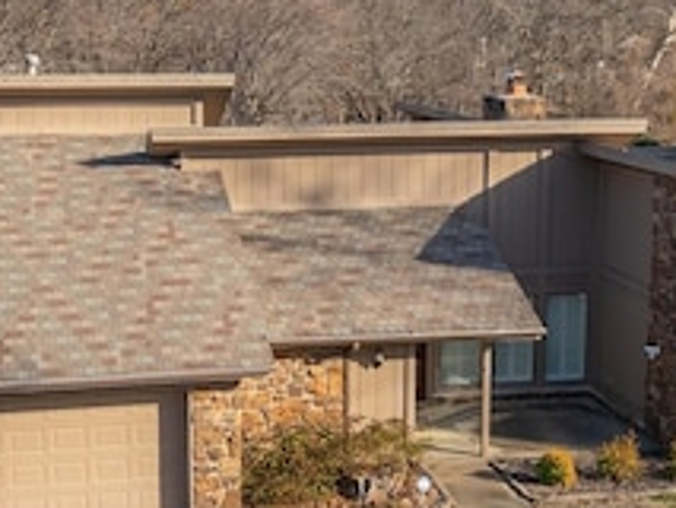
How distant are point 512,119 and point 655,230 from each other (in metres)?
4.24

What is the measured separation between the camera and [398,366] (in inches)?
748

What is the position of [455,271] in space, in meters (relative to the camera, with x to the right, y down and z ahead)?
(1.75, 0.26, 19.72)

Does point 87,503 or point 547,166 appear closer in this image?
point 87,503

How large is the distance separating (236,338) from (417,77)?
39.4 meters

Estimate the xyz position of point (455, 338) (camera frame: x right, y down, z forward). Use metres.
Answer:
(1.67, 1.19, 18.71)

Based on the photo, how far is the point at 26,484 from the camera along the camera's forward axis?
1656cm

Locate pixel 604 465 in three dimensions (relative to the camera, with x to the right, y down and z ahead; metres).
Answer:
(3.73, 2.95, 18.39)

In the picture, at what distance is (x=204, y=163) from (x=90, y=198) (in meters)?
2.06

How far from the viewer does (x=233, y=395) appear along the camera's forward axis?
16780 mm

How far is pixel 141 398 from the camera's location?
54.7ft

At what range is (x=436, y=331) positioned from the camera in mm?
18603

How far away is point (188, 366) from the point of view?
16.2 m

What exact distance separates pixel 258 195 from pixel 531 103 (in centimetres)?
585

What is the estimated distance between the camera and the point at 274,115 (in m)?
44.9

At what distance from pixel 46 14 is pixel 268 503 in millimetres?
28884

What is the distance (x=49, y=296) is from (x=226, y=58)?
28.1 meters

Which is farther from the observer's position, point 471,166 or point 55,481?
point 471,166

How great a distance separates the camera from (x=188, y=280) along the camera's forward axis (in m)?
17.6

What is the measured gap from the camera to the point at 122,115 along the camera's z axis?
817 inches
